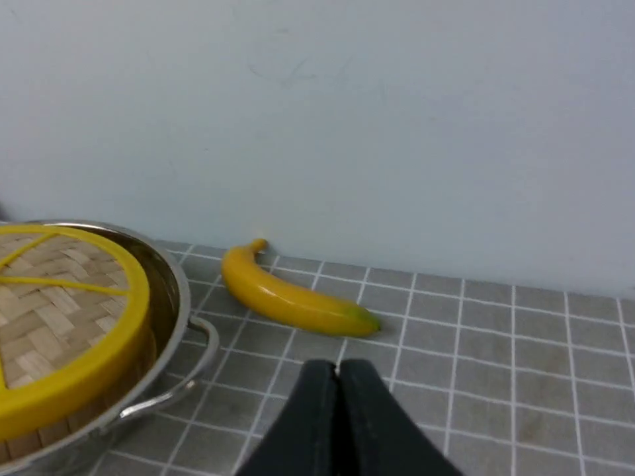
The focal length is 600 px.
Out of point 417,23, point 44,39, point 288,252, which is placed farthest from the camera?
point 288,252

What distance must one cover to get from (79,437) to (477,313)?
0.335m

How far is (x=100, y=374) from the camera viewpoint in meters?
0.357

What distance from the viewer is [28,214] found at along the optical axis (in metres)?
0.648

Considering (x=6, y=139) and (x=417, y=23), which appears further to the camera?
(x=6, y=139)

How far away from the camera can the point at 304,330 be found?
0.503m

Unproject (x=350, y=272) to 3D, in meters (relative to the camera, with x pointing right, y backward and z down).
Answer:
(0.031, -0.565, 0.033)

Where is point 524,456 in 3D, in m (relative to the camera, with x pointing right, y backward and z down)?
(0.140, -0.410, 0.149)

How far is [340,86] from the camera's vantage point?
47.3cm

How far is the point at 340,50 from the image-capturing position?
455 mm

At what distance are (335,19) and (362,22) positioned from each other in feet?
0.066

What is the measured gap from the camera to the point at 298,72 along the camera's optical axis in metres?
0.474

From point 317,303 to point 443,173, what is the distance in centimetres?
15.1

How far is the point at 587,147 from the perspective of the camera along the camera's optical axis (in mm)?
461

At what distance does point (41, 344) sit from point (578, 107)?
1.311 ft

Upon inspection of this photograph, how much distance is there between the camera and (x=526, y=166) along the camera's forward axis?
1.583 ft

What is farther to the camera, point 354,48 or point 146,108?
point 146,108

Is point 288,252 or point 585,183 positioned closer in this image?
point 585,183

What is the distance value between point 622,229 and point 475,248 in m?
0.118

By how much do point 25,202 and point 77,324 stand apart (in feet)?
1.043

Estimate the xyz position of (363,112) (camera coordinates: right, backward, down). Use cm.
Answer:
(3.7, -48.3, -10.1)

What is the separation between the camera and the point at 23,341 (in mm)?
361

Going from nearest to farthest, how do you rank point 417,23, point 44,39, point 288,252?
point 417,23 < point 44,39 < point 288,252
